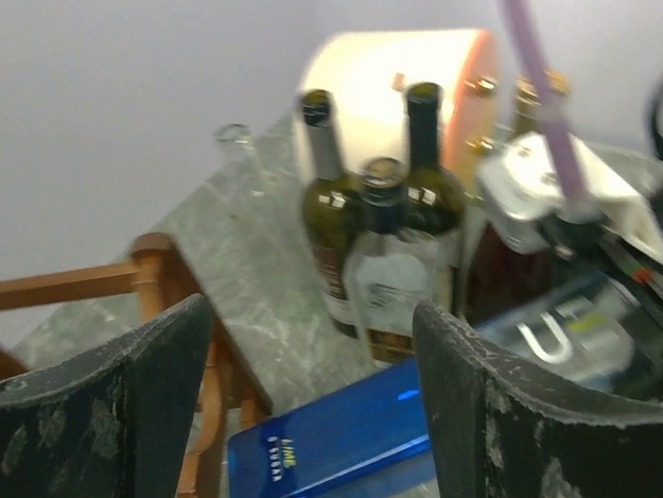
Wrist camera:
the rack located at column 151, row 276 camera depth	29.1 cm
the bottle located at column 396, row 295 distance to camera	35.8 cm
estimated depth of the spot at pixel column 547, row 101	15.4 cm
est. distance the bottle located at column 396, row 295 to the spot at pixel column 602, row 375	15.6 cm
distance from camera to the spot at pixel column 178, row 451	11.8 cm
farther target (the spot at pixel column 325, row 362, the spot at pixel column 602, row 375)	the spot at pixel column 325, row 362
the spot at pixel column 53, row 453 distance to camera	6.4 cm
